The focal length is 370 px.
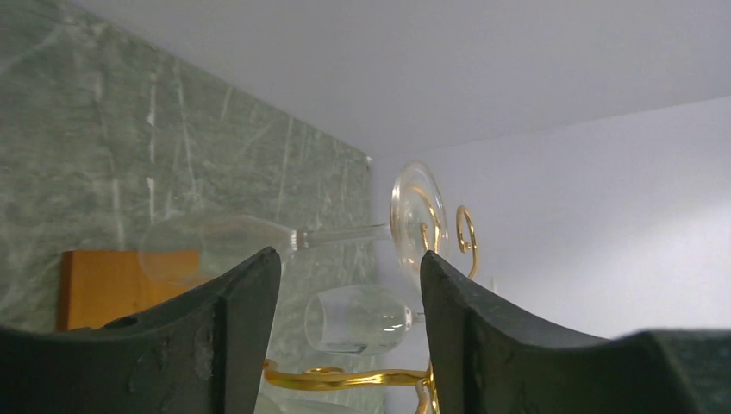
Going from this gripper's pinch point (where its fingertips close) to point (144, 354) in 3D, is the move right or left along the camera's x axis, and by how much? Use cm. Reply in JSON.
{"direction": "left", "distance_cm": 2.8}

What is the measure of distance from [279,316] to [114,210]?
0.295 meters

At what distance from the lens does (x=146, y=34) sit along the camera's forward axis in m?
0.418

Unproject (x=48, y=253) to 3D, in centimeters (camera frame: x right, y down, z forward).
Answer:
(-27.3, 3.8, 31.8)

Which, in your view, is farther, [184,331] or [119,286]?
[119,286]

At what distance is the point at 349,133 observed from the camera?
0.800 m

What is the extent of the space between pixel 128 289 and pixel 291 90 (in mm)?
368

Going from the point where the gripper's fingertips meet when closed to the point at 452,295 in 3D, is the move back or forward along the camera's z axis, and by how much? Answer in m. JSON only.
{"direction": "back", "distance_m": 0.056}

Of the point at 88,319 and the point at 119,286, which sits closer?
the point at 88,319

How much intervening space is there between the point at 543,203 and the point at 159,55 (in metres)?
0.777

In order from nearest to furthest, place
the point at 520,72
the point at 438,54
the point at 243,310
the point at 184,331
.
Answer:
the point at 184,331 < the point at 243,310 < the point at 438,54 < the point at 520,72

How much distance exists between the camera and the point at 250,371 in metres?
0.108

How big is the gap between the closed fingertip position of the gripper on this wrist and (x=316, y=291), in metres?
0.563

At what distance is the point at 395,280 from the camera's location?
0.958m

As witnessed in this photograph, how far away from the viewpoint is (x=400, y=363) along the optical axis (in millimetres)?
942

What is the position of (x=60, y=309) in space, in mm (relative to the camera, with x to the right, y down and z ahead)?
(-261, 86, 316)

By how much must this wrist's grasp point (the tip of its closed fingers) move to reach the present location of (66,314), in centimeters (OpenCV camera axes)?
(-24.6, 7.2, 16.2)

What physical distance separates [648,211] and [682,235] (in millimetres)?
71

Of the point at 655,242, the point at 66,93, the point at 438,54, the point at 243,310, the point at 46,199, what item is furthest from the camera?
the point at 655,242

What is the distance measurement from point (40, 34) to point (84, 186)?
13.9 cm

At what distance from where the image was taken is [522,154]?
2.822ft

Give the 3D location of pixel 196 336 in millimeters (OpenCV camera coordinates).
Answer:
(-34, 26, 74)

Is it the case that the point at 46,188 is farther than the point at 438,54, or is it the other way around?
the point at 438,54

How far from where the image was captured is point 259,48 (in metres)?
0.468

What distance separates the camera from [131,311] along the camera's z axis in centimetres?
35.7

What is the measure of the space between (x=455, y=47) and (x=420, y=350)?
0.709 metres

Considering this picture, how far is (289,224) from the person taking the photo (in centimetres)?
63.6
